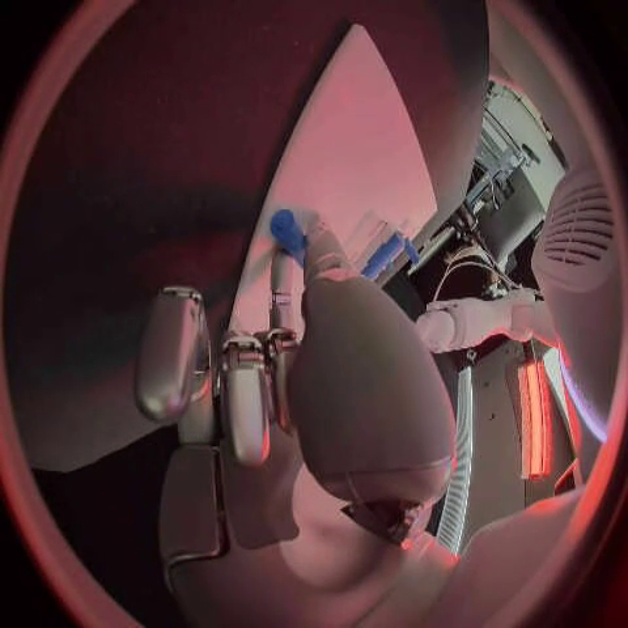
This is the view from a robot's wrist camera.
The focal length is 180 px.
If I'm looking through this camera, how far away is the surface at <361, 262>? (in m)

0.206 meters

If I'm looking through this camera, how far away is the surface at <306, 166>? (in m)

0.082 meters

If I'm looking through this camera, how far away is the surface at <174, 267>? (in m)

0.079 meters

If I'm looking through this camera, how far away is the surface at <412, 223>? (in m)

0.258 meters

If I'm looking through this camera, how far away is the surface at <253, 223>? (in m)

0.095 meters

